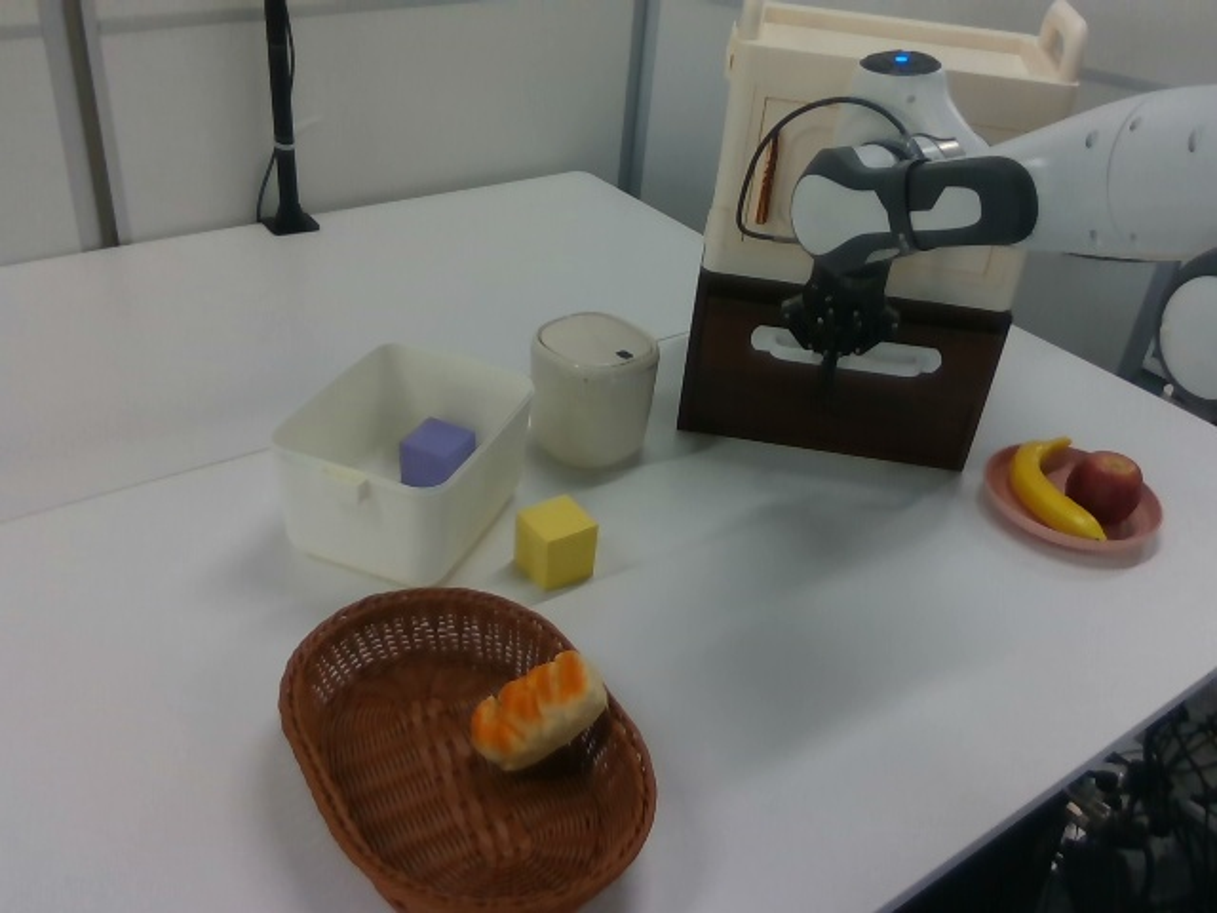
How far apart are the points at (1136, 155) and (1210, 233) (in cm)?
6.7
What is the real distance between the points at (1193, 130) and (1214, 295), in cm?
12.8
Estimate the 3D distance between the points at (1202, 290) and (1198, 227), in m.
0.089
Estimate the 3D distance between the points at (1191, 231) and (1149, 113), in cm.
8.2
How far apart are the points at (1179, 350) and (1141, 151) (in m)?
0.148
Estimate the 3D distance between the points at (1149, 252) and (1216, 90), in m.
0.102
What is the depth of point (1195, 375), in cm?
63.5
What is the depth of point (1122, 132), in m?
0.731
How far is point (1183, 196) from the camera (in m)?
0.689
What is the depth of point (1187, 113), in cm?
69.4
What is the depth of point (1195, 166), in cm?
67.9
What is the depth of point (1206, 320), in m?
0.619
